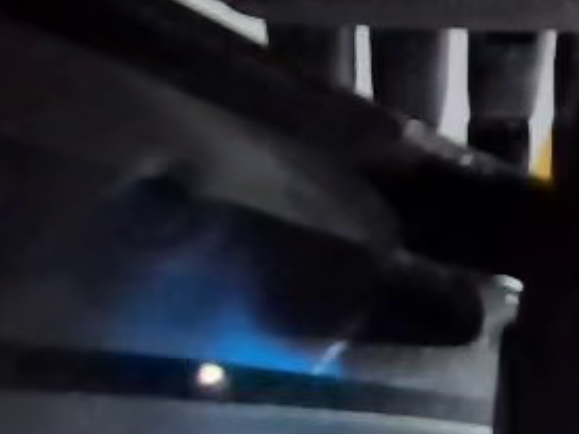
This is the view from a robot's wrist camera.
Q: Determine whether the point at column 166, row 363 is located at a distance greater than 2 inches from the camera. Yes or no?
A: yes
Q: Where along the depth axis is the point at column 242, row 70, counting from the camera?
A: From the lens, the point at column 242, row 70 is about 2.8 inches away.
Q: what is distance of the point at column 311, row 158 to the camera
A: The depth of the point at column 311, row 158 is 3.0 inches.
